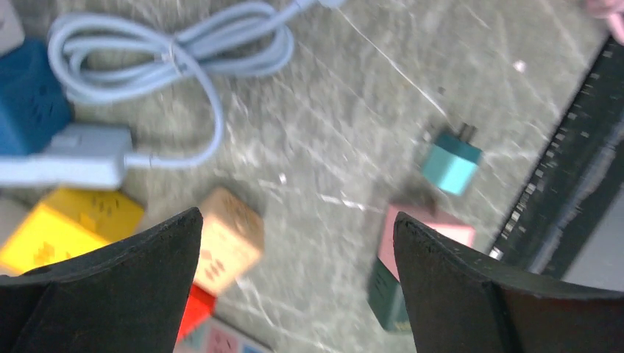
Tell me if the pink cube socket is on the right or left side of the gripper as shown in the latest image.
right
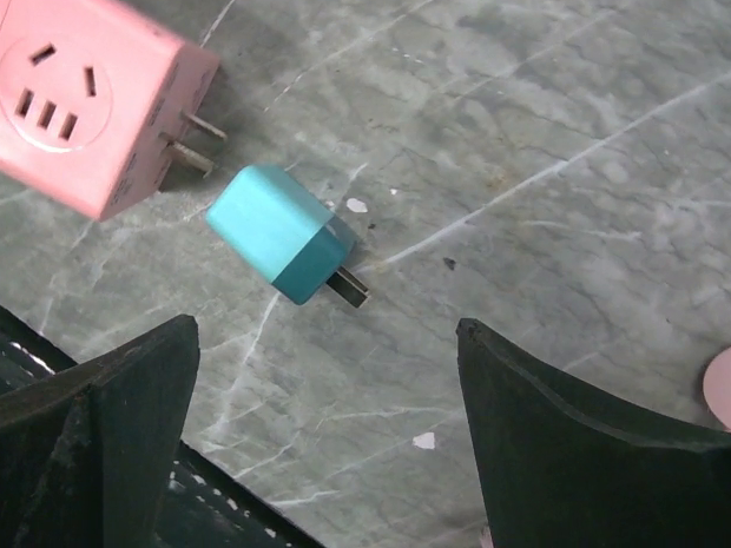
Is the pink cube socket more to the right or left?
left
